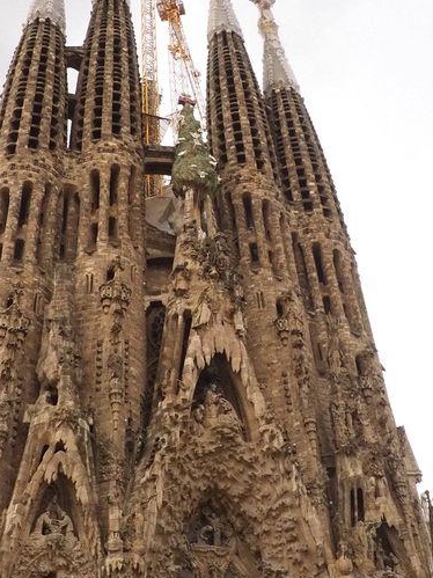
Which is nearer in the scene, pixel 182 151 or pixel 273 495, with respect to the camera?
pixel 273 495

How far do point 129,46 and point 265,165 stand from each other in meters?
8.42

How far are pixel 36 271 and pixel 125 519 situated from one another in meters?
8.67

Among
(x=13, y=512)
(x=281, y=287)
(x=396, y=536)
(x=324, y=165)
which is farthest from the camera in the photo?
(x=324, y=165)

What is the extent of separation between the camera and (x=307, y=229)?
32.6 meters

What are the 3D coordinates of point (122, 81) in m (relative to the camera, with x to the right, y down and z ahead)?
(-3.94, -8.65, 32.28)

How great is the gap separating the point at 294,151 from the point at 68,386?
1824 cm

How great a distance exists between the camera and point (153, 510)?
20528mm

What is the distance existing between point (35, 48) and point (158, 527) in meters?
20.4

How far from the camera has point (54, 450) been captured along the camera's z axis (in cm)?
2018

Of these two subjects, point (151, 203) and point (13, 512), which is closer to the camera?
point (13, 512)

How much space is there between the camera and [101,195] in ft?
91.9

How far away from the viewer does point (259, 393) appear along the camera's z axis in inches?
934

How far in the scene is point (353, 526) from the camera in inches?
918

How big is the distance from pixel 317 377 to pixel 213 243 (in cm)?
604

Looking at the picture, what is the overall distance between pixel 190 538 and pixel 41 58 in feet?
65.2

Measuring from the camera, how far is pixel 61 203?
28183 mm

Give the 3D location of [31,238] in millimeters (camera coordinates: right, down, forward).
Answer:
(-6051, -1673, 25515)

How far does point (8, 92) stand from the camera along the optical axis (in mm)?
30399

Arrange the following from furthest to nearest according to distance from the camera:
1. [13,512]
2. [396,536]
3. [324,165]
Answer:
[324,165]
[396,536]
[13,512]

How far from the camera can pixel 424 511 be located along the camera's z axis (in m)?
31.2

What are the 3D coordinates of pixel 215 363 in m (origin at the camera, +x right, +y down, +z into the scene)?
(-0.02, 2.30, 24.52)

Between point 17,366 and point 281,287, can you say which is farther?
point 281,287
